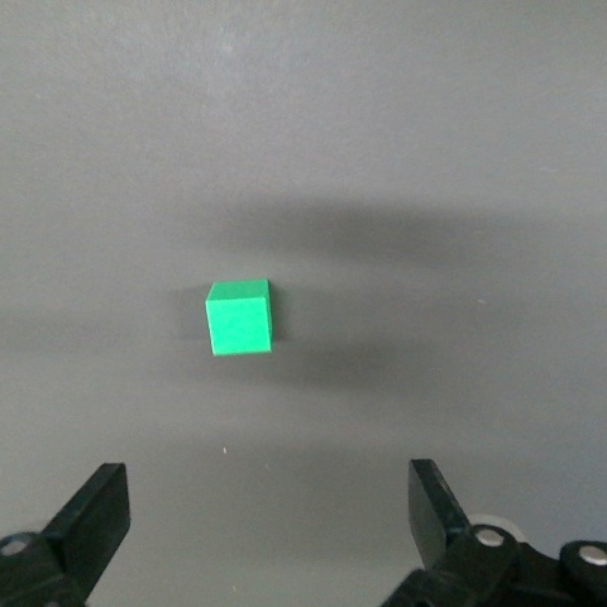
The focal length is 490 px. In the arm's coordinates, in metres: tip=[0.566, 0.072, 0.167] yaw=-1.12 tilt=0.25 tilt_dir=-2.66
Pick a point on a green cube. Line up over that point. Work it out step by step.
Green cube: at (239, 315)
Where the gripper would land: (282, 316)
Gap right in the picture: about -0.023 m
Gap up in the picture: about 0.014 m
Picture right, in the arm's axes = (cos(yaw), sin(yaw)) = (cos(-1.12), sin(-1.12)) = (0.436, -0.900)
Picture up, in the arm's axes = (-sin(yaw), cos(yaw)) = (0.900, 0.436)
Move = gap right * picture right + gap up * picture up = -0.023 * (0.436, -0.900) + 0.014 * (0.900, 0.436) = (0.003, 0.027) m
Goal = tip + move = (0.566, 0.072) + (0.003, 0.027) = (0.569, 0.099) m
Length of the move = sqrt(0.003^2 + 0.027^2) = 0.027 m
Lined up to begin with (within 0.02 m)? 0.027 >= 0.02, so no
